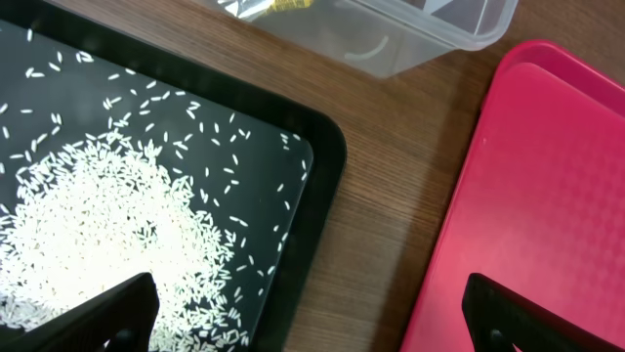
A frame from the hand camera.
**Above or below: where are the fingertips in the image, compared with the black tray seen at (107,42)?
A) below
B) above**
A) below

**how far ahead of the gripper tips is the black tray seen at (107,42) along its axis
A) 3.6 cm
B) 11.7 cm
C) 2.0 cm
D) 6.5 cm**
B) 11.7 cm

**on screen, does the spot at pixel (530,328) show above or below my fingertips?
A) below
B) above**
A) below

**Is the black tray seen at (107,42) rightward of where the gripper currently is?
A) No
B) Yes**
A) No

